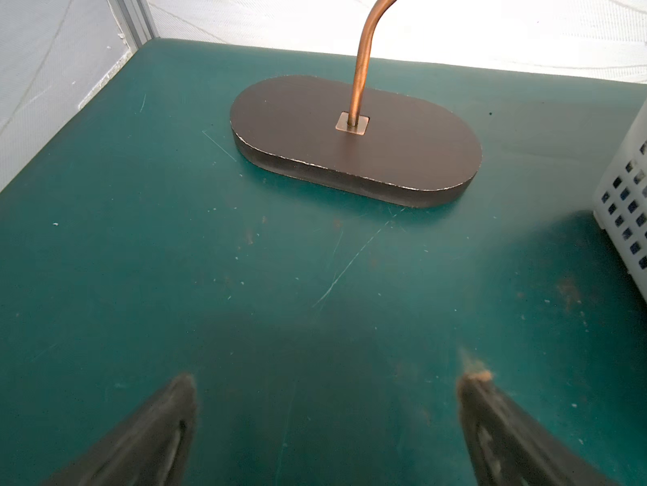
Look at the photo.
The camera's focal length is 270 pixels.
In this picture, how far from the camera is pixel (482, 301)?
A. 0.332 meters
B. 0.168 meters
B
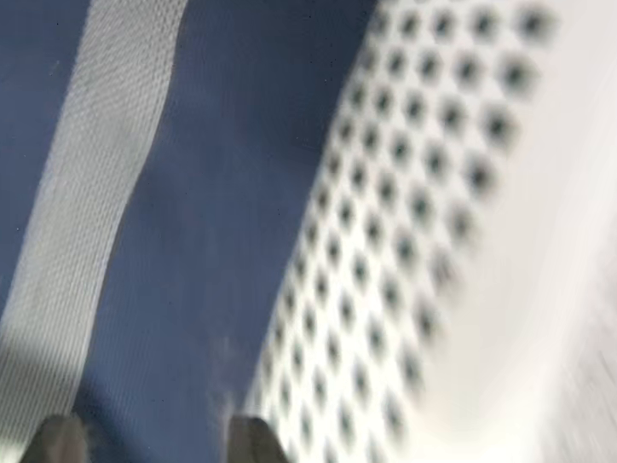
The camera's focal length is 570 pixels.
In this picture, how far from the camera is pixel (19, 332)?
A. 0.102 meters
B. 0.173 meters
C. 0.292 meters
B
